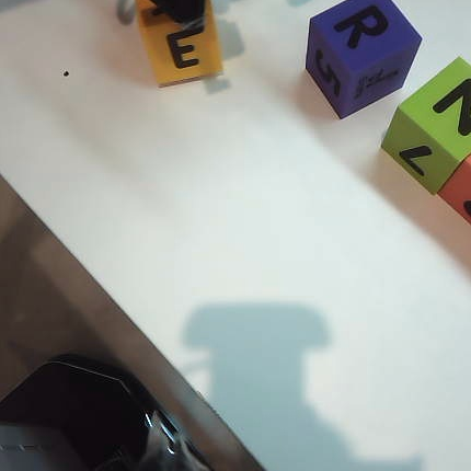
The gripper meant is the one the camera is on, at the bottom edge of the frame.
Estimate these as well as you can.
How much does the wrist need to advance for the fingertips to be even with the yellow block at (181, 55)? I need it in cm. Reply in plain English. 31.3 centimetres or so.
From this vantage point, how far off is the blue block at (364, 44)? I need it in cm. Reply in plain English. Around 31.2 centimetres.
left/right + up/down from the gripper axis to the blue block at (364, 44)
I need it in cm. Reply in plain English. The in-plane displacement from the gripper axis to the blue block at (364, 44) amounts to 9.6 centimetres to the right and 3.3 centimetres up.
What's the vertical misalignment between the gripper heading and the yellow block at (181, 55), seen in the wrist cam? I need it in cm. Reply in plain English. Just 2.0 centimetres up.
